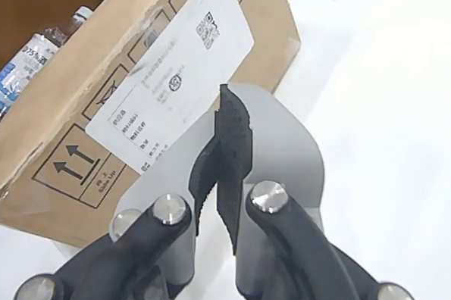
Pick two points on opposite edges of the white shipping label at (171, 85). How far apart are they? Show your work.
Real span ≈ 12.8 cm
Edges: (116, 155), (238, 3)
Span in the image = √((238 - 116)² + (155 - 3)²) = 195 px
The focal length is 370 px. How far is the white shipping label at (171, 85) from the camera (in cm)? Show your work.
Depth = focal length · real span / span in the image = 370 · 12.8 / 195 = 24.3 cm
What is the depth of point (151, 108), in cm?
21.9
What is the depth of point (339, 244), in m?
0.246
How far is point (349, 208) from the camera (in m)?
0.255
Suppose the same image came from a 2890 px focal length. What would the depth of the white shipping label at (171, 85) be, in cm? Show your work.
Depth = focal length · real span / span in the image = 2890 · 12.8 / 195 = 189.7 cm
